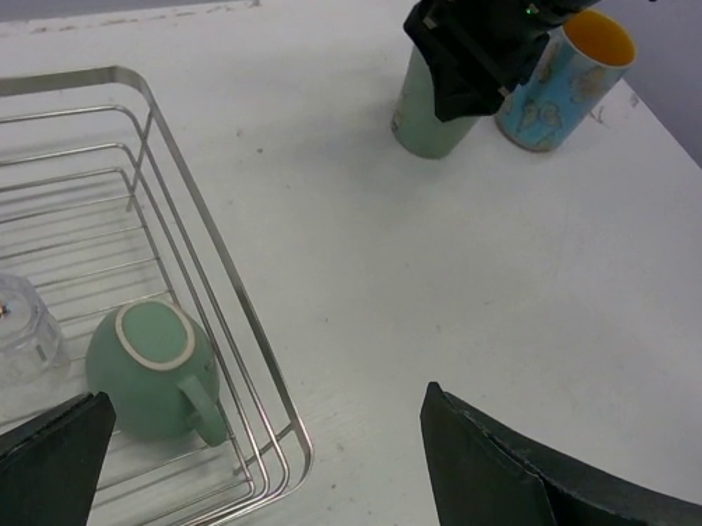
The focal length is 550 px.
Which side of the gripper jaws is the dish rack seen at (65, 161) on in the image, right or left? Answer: left
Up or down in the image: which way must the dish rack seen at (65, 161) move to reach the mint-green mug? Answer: down
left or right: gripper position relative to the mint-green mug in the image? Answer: right
